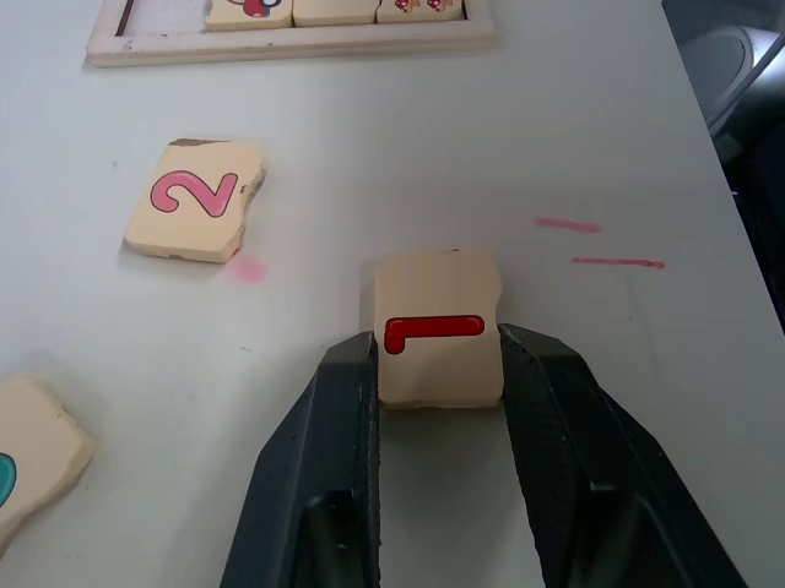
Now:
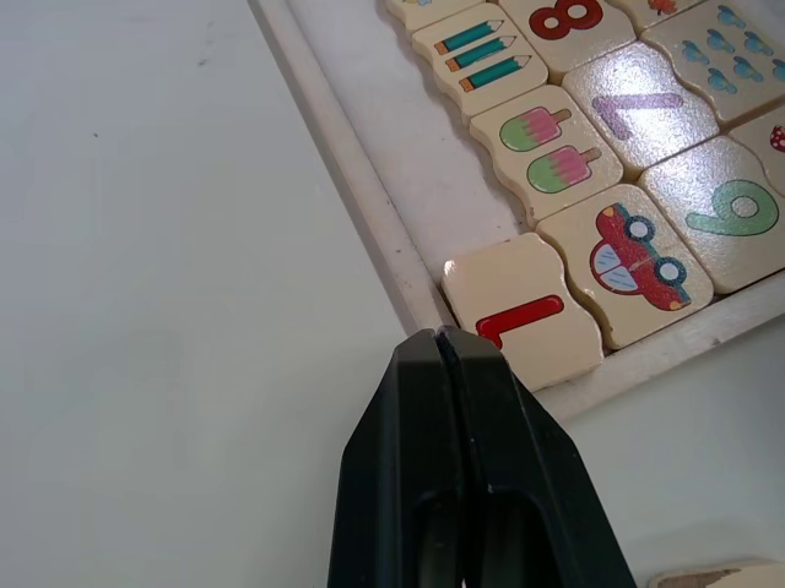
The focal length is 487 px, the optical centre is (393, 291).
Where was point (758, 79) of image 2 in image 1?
out of view
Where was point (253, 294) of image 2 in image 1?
out of view
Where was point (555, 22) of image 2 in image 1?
out of view
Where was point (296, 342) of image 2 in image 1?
out of view
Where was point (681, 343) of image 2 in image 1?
[248, 37]
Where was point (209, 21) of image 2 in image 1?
out of view
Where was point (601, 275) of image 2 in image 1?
out of view
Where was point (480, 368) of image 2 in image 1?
on the gripper
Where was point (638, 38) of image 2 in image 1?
out of view
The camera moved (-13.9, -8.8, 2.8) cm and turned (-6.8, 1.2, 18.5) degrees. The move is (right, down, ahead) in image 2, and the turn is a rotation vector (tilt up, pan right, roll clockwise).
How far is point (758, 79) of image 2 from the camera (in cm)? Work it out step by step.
Same point in image 1: out of view, so can't triangulate
Depth ≈ 13.0 cm
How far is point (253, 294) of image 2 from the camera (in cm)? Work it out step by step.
Same point in image 1: out of view, so can't triangulate
Depth ≈ 12.6 cm
